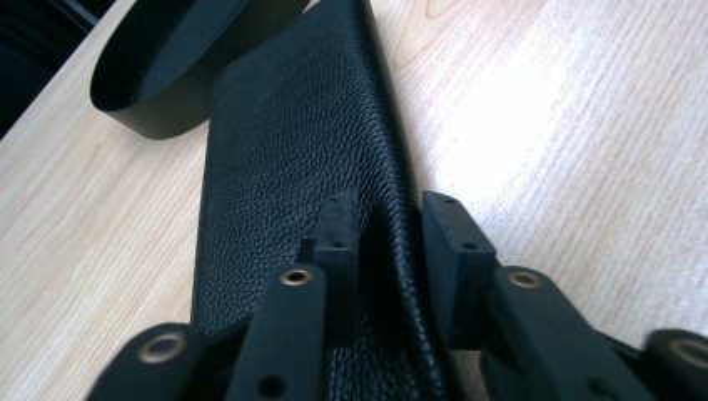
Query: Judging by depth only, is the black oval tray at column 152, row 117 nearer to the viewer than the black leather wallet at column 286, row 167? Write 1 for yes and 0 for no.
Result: 0
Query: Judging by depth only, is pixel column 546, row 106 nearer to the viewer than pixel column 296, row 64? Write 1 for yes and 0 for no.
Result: 1
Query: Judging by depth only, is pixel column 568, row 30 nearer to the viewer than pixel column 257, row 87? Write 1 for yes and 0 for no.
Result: 1
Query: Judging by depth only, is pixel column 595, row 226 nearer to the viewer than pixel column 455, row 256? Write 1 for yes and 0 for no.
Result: 0
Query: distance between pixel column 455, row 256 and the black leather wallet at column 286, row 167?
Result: 85 mm.
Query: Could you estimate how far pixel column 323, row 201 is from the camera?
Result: 117 mm.
